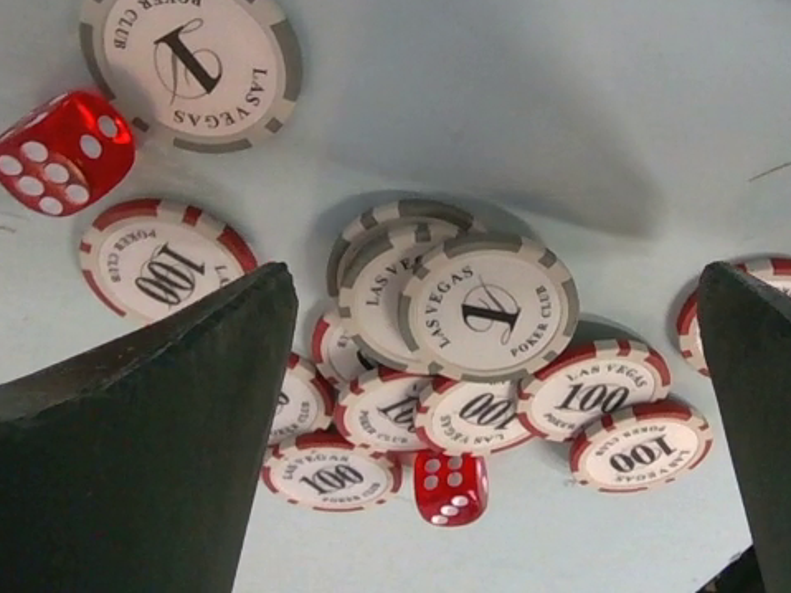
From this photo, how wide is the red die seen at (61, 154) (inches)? My estimate is 0.9 in.
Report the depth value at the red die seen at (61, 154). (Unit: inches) It's roughly 5.0 in from the lens.
